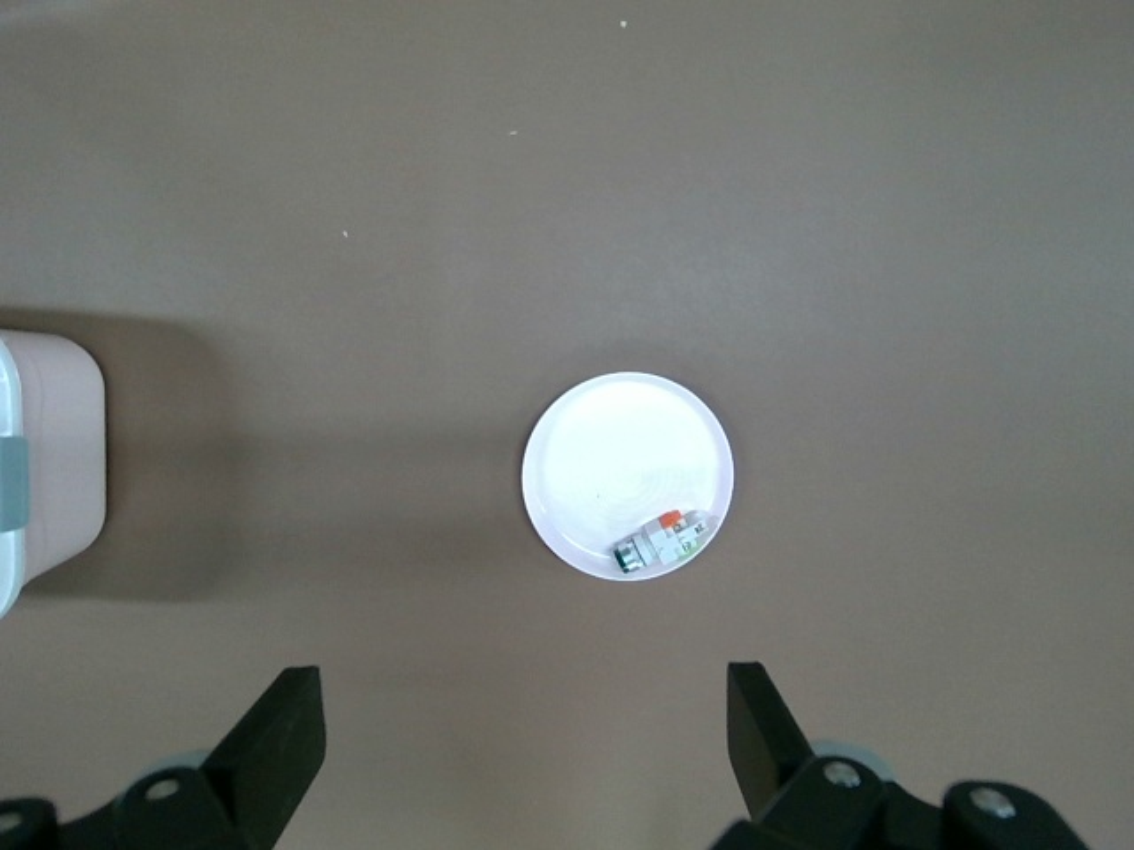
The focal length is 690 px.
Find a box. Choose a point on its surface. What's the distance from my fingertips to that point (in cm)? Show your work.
Where the fingertips would meet: pixel (525, 677), depth ≈ 16.4 cm
Box: pixel (45, 461), depth ≈ 50.3 cm
Ahead = object depth - fingertip depth = 50.3 - 16.4 = 33.9 cm
Right of the fingertips ≈ -37.9 cm
Down from the fingertips ≈ -3.5 cm
Distance = √(ahead² + right² + down²) = √(33.9² + (-37.9)² + (-3.5)²) = 51.0 cm
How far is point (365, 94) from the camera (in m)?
0.57
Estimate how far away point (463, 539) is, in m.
0.62
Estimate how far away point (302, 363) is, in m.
0.60
